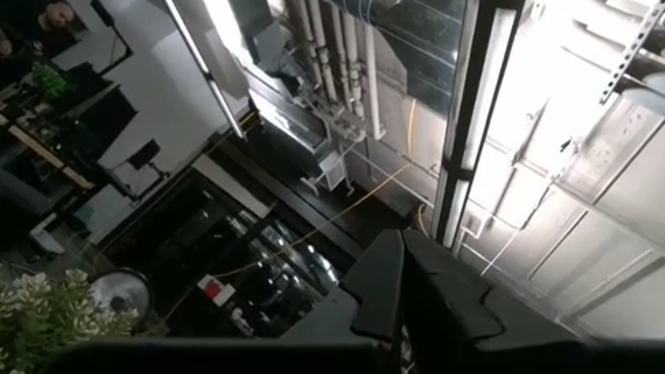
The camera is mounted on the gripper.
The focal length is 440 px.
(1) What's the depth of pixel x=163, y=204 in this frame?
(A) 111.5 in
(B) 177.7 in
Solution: (B)
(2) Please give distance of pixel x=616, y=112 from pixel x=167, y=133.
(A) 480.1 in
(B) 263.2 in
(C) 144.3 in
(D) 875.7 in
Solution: (C)
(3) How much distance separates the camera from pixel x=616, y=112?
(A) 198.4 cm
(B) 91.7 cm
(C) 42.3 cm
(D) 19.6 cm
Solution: (A)
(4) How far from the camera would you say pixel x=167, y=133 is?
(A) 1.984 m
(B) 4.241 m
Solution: (B)
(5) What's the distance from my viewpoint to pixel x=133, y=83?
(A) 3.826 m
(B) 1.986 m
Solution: (A)
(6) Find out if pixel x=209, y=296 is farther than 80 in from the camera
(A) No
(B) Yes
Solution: (B)
